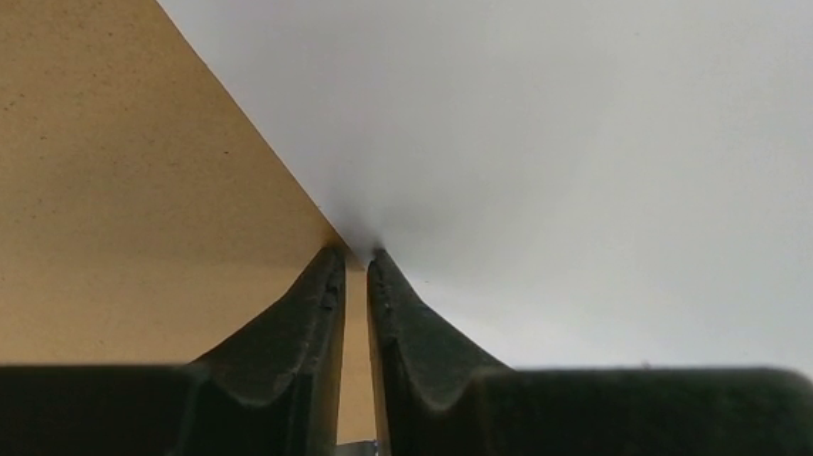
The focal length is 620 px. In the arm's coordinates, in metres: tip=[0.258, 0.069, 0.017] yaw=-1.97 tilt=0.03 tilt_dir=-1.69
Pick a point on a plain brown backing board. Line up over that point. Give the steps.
Plain brown backing board: pixel (41, 208)
Where the gripper would land: (354, 258)
Gap right in the picture ≈ -0.069 m
Gap up in the picture ≈ 0.019 m
Picture right, in the arm's axes = (cos(yaw), sin(yaw)) = (cos(-1.97), sin(-1.97)) = (-0.389, -0.921)
Picture up, in the arm's axes = (-sin(yaw), cos(yaw)) = (0.921, -0.389)
Move = gap right · picture right + gap up · picture up = -0.069 · (-0.389, -0.921) + 0.019 · (0.921, -0.389) = (0.044, 0.056) m
Goal = tip + move = (0.258, 0.069) + (0.044, 0.056) = (0.302, 0.125) m
Length of the move = √(0.044² + 0.056²) = 0.071 m
Lined up to begin with (within 0.02 m)? 0.071 ≥ 0.02, so no
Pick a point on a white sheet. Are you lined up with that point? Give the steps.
White sheet: pixel (590, 57)
Where the gripper would land: (354, 258)
Gap right in the picture ≈ 0.040 m
Gap up in the picture ≈ 0.062 m
Picture right, in the arm's axes = (cos(yaw), sin(yaw)) = (cos(-1.97), sin(-1.97)) = (-0.389, -0.921)
Picture up, in the arm's axes = (-sin(yaw), cos(yaw)) = (0.921, -0.389)
Move = gap right · picture right + gap up · picture up = 0.040 · (-0.389, -0.921) + 0.062 · (0.921, -0.389) = (0.042, -0.061) m
Goal = tip + move = (0.258, 0.069) + (0.042, -0.061) = (0.300, 0.008) m
Length of the move = √(0.042² + (-0.061)²) = 0.074 m
Lined up (within 0.02 m)? 0.074 ≥ 0.02, so no
